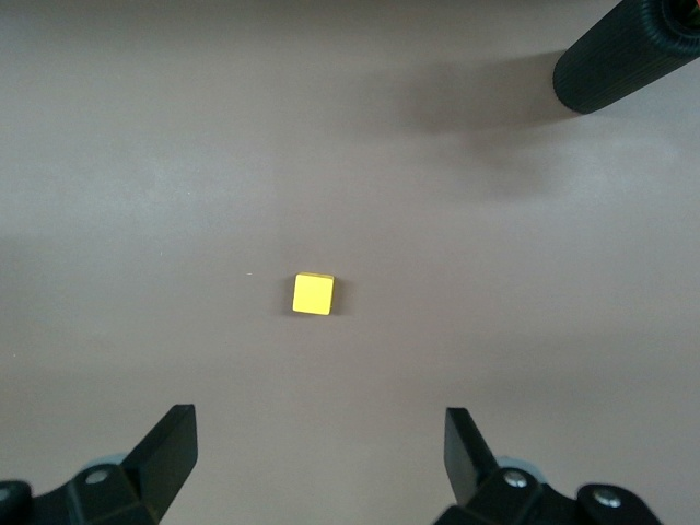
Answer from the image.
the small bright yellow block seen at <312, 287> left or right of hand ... left
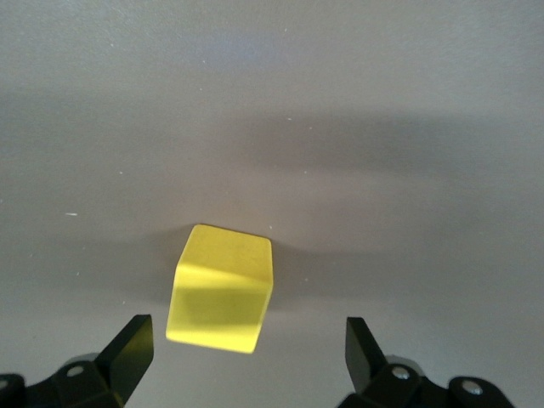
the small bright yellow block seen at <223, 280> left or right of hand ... left
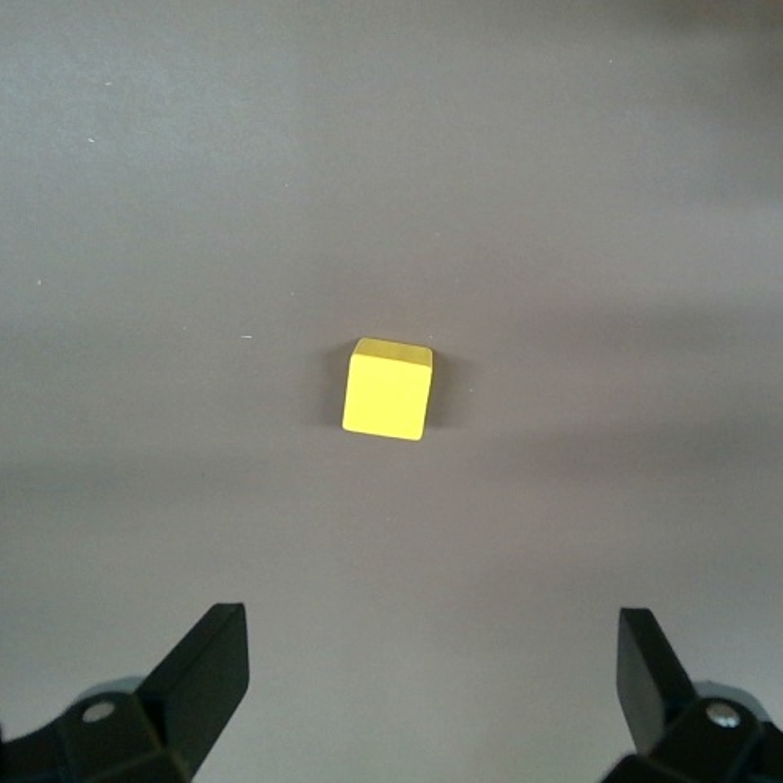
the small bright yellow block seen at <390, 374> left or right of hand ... left
